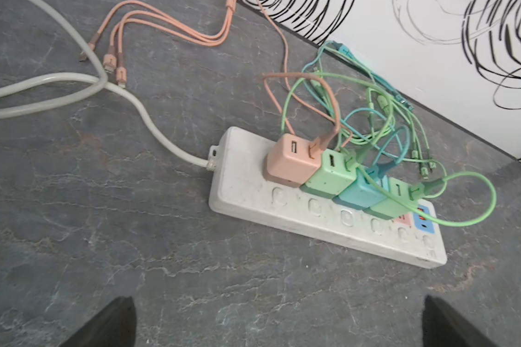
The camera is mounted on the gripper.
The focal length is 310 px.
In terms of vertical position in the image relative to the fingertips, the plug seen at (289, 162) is further up.
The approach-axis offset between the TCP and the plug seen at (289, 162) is 6.9 in.
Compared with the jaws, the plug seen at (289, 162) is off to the right.
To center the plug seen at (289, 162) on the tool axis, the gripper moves 0.5 in right and 2.3 in down.
